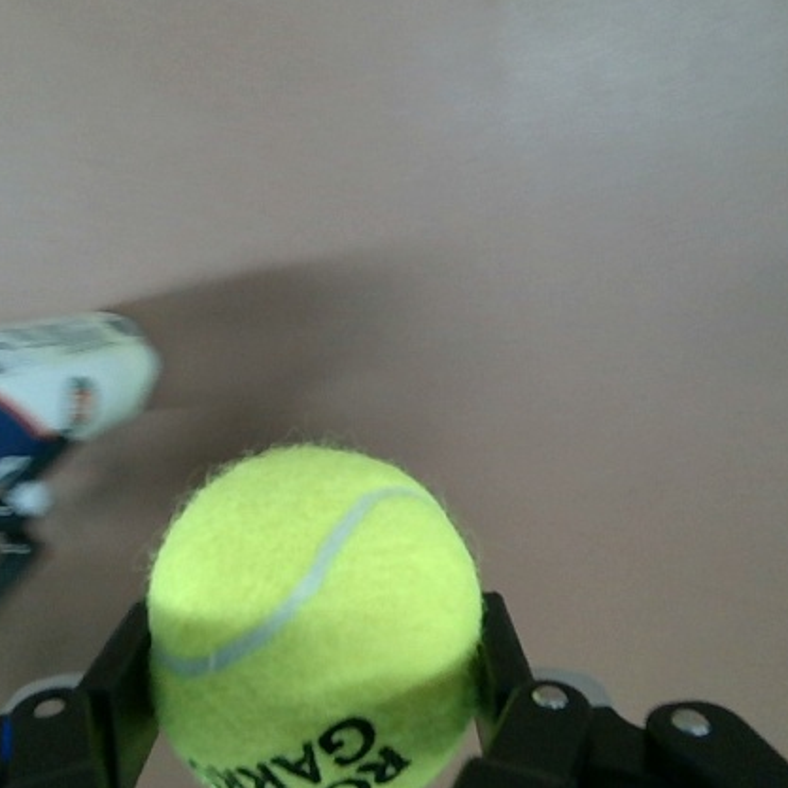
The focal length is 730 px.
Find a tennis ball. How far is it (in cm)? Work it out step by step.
Position in the image: (314, 588)
Edges: (150, 626), (479, 626)
Span in pixels = 479 - 150 = 329 px
Physical span ≈ 6.0 cm
Depth = focal length · physical span / span in pixels = 730 · 6.0 / 329 = 13.3 cm
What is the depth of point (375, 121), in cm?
43.3
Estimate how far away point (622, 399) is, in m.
0.465
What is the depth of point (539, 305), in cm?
45.4
